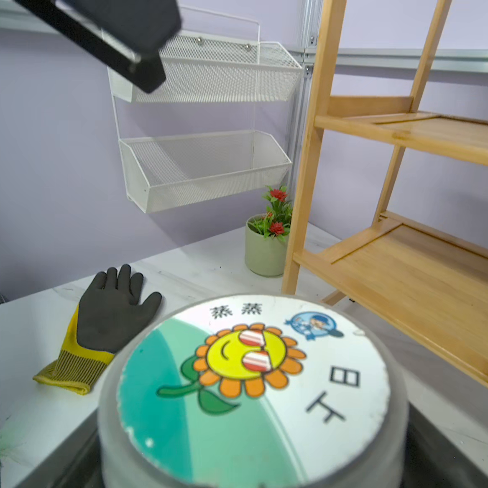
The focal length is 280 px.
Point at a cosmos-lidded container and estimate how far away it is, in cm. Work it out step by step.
Pixel: (254, 398)
Opposite edges: (100, 398), (406, 398)
Apparent span = 406 - 100 = 306 px
Actual span ≈ 7.4 cm
Depth = focal length × actual span / apparent span = 280 × 7.4 / 306 = 6.8 cm
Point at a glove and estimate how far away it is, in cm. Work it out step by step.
Pixel: (109, 319)
Opposite edges: (64, 388), (140, 273)
Apparent span = √((140 - 64)² + (388 - 273)²) = 138 px
Actual span ≈ 21.7 cm
Depth = focal length × actual span / apparent span = 280 × 21.7 / 138 = 44.0 cm
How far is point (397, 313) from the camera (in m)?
0.259
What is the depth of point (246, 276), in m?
0.588
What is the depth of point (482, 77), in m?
0.471
